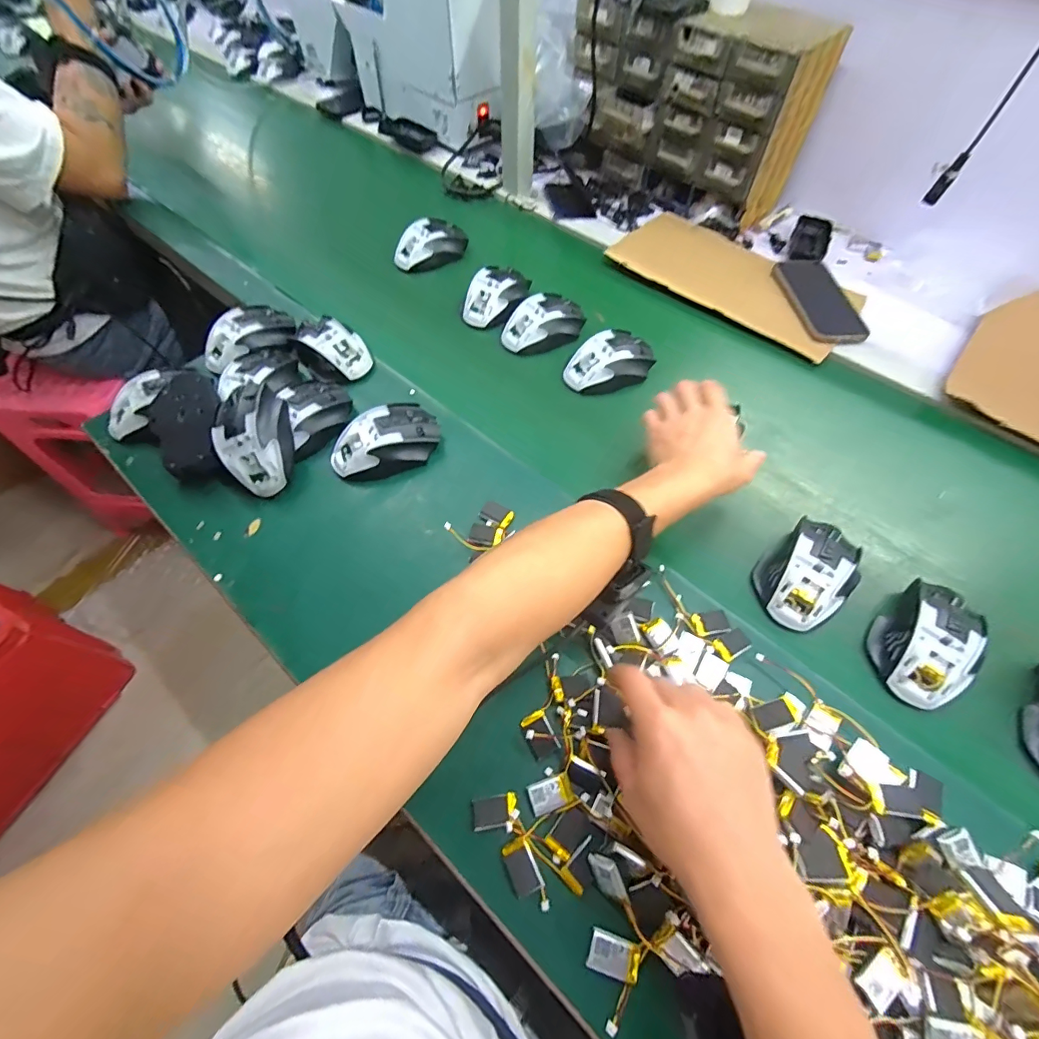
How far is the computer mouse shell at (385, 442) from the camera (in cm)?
49.4
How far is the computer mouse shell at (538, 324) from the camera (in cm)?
60.4
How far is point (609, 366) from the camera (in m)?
0.546
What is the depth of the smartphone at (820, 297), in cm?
62.6
